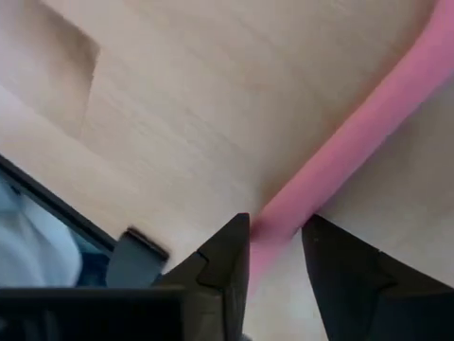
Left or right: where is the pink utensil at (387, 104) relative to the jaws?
right

